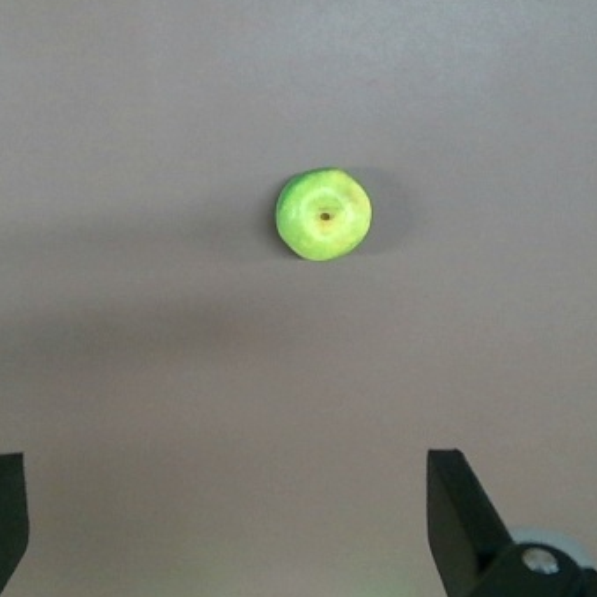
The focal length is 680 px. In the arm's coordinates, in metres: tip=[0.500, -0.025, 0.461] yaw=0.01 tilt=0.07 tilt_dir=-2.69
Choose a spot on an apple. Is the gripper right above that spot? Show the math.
Apple: at (324, 212)
Where the gripper would land: (286, 215)
Gap right in the image ≈ 0.032 m
Gap up in the image ≈ 0.003 m
Image right, in the arm's axes = (cos(yaw), sin(yaw)) = (cos(0.01), sin(0.01)) = (1.000, 0.010)
Image up, in the arm's axes = (-sin(yaw), cos(yaw)) = (-0.010, 1.000)
Move = gap right · image right + gap up · image up = 0.032 · (1.000, 0.010) + 0.003 · (-0.010, 1.000) = (0.032, 0.003) m
Goal = tip + move = (0.500, -0.025) + (0.032, 0.003) = (0.532, -0.022) m
Length of the move = √(0.032² + 0.003²) = 0.032 m
Lined up (within 0.02 m)? 0.032 ≥ 0.02, so no
